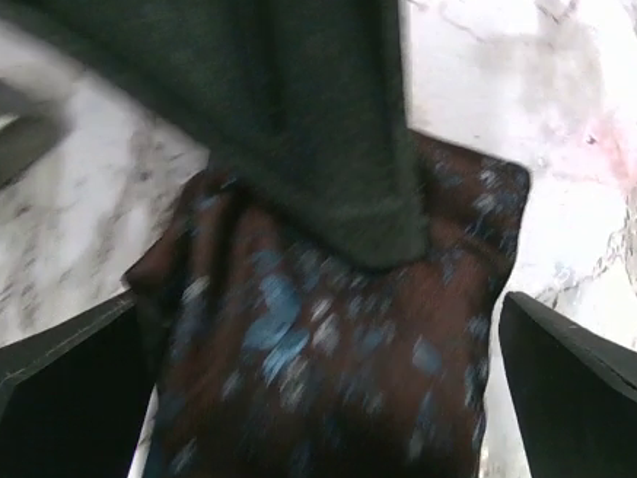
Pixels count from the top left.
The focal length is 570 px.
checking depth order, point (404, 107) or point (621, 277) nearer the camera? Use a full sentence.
Weighing point (404, 107) against point (621, 277) for camera distance, the nearer is point (404, 107).
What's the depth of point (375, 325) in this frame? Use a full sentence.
Measured from the camera, point (375, 325) is 9.8 cm away.
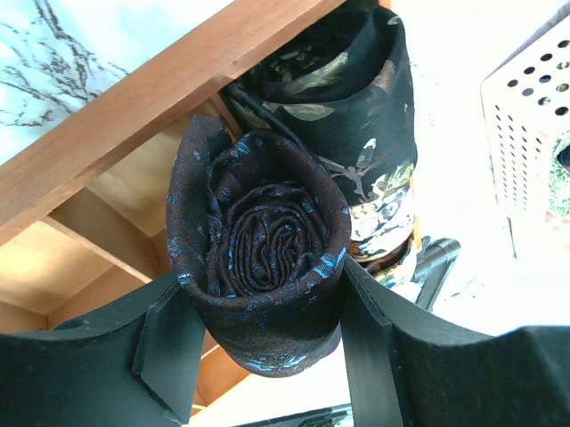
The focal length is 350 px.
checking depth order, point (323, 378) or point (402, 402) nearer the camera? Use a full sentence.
Weighing point (323, 378) against point (402, 402) for camera distance, the nearer is point (402, 402).
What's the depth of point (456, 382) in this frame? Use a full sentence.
Measured from the camera, point (456, 382) is 4.5 cm away.
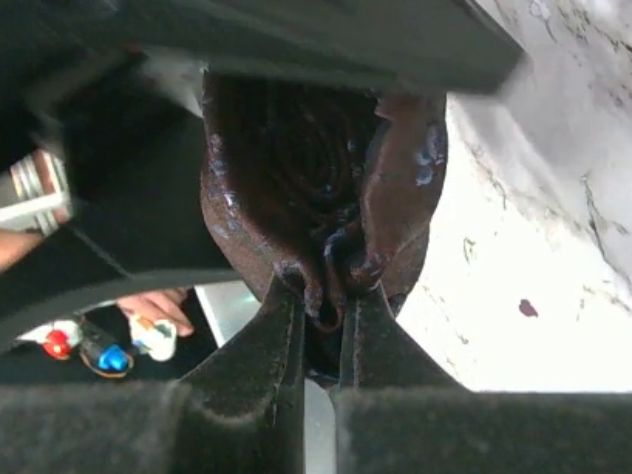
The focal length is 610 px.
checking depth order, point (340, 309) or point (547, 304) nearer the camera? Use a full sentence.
Weighing point (340, 309) against point (547, 304) for camera distance, the nearer is point (340, 309).
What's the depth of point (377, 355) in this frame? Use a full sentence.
Measured from the camera, point (377, 355) is 9.0 cm away.
